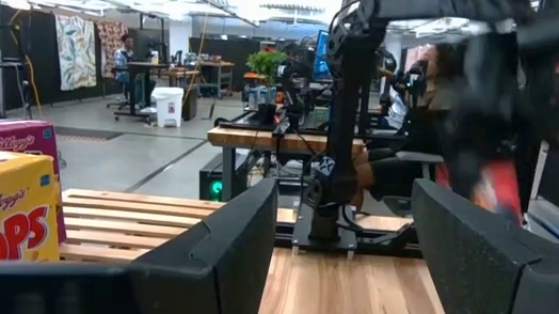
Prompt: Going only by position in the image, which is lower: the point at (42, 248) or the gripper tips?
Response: the point at (42, 248)

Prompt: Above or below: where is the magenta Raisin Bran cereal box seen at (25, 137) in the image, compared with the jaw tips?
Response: above

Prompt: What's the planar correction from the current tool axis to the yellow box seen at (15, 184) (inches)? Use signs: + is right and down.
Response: [-7.6, 1.7]

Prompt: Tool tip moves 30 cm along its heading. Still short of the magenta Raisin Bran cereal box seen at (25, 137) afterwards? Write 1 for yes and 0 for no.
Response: 0

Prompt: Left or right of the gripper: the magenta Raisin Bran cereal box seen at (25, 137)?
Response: left

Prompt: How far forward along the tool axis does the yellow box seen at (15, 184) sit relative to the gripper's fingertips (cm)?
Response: 8.6

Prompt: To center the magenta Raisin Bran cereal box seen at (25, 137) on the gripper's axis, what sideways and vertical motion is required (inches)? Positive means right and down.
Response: [-10.8, 2.0]

